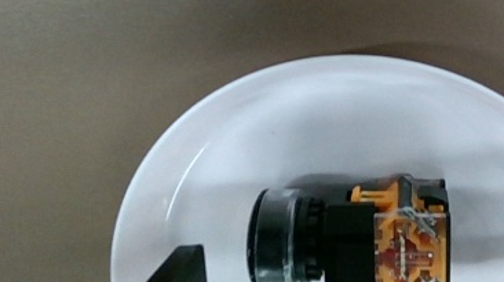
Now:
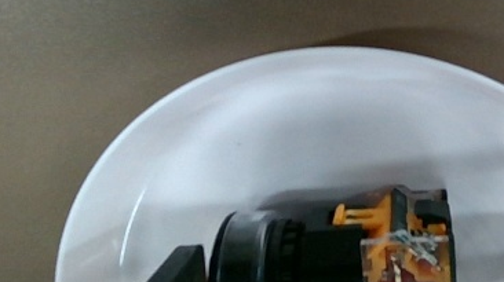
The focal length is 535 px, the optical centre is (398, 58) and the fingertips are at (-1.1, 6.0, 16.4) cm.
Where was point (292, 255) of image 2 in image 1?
[316, 225]
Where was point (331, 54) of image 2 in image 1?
[354, 60]
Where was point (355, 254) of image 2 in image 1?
[368, 226]
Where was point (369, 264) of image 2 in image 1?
[380, 234]
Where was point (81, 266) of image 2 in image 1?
[134, 236]
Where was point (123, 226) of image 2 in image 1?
[168, 202]
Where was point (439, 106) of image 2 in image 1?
[442, 108]
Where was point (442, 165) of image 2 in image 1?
[442, 156]
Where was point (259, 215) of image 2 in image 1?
[288, 192]
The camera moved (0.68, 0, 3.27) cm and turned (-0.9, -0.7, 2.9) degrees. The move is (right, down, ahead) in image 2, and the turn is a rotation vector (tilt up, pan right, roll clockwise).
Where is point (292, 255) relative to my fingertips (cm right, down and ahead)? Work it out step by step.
In image 1: (316, 225)
Lens distortion: small
With the camera's turn undone = (316, 225) rotated by (0.9, 0.7, -2.9) degrees = (331, 219)
Disparity in x = 331 - 292 = 39 px
Pixels from centre = 331 - 398 = -67 px
Depth = (focal length * move right - pixels from centre * move ahead) / disparity = (535 * 0.68 - (-67) * 3.27) / 39 = (363.8 - (-219.09)) / 39 = 582.89 / 39 = 14.9 cm
Right of the camera = (x - centre x) * depth / focal length = (292 - 398) * 14.9 / 535 = -3.0 cm
Down from the camera = (y - centre y) * depth / focal length = (255 - 58) * 14.9 / 535 = 5.5 cm
From the fingertips = (right, down, depth) - fingertips = (-3.0, 5.5, 14.9) - (-1.1, 6.0, 16.4) = (-1.9, -0.5, -1.5) cm
Between the fingers? yes
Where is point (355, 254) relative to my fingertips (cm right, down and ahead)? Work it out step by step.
In image 1: (368, 226)
Lens distortion: small
With the camera's turn undone = (368, 226) rotated by (0.9, 0.7, -2.9) degrees = (383, 218)
Disparity in y = 218 - 254 = -36 px
Pixels from centre = 218 - 58 = 160 px
Depth = (focal length * move down - pixels from centre * move ahead) / disparity = (535 * 0 - 160 * 3.27) / (-36) = (0 - 523.2) / (-36) = -523.2 / (-36) = 14.5 cm
Right of the camera = (x - centre x) * depth / focal length = (355 - 398) * 14.5 / 535 = -1.2 cm
Down from the camera = (y - centre y) * depth / focal length = (254 - 58) * 14.5 / 535 = 5.3 cm
From the fingertips = (right, down, depth) - fingertips = (-1.2, 5.3, 14.5) - (-1.1, 6.0, 16.4) = (-0.1, -0.7, -1.9) cm
Between the fingers? yes
